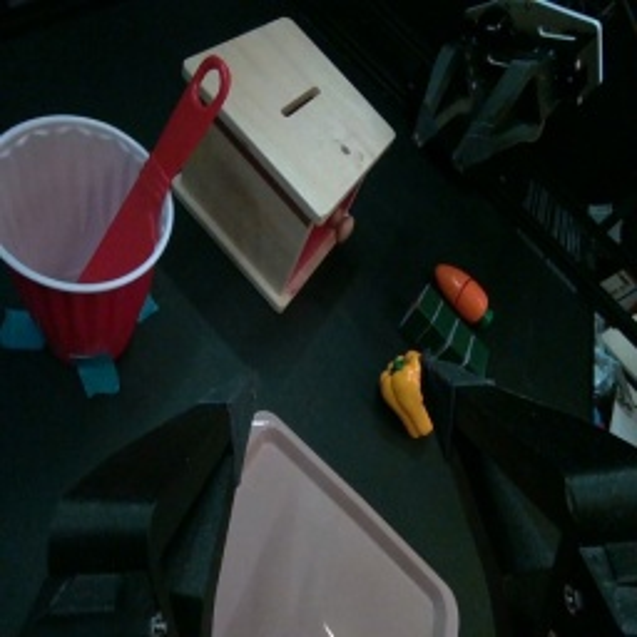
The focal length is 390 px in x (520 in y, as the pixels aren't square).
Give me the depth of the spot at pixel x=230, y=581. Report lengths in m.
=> 0.284 metres.
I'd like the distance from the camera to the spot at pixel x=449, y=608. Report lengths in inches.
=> 13.2 inches.
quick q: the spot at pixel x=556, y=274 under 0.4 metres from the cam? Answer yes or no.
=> No.
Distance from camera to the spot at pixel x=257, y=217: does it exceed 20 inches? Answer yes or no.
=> No.
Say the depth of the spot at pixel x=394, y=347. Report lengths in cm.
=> 44.2 centimetres.
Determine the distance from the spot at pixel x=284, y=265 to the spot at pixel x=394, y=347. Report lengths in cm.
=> 15.4 centimetres.
